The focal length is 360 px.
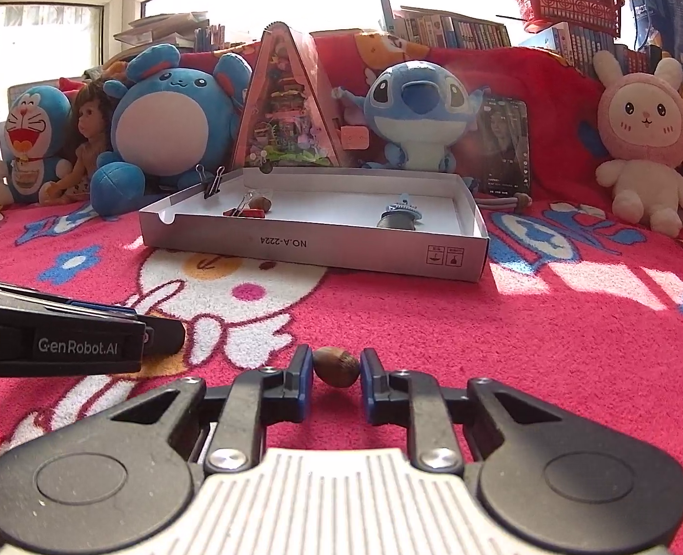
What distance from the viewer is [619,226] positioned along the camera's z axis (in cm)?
35.6

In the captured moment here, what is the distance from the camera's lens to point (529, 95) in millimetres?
458

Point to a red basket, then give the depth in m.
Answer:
(569, 3), 0.396 m

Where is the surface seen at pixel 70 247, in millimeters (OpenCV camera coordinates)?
(-292, -31, 313)

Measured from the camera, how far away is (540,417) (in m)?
0.070

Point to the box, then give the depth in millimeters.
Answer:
(319, 246), 266 millimeters

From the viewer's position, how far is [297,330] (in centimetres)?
20.4

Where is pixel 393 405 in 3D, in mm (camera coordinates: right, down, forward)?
(15, 36, 96)

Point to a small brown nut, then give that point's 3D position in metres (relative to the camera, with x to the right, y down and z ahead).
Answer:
[336,368], at (-0.002, 0.035, 0.135)

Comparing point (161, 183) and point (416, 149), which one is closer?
point (416, 149)

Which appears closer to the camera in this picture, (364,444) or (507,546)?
(507,546)

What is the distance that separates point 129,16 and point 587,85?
1.107 meters

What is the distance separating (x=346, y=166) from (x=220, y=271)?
273mm

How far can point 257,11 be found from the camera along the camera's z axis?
0.680 m

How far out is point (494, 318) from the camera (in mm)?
213

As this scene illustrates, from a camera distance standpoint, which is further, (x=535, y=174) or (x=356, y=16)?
(x=356, y=16)

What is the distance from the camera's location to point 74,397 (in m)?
0.139

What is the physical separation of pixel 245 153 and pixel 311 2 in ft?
1.584

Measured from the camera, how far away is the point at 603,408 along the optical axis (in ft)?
0.446

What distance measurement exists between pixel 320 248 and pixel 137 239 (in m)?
0.199
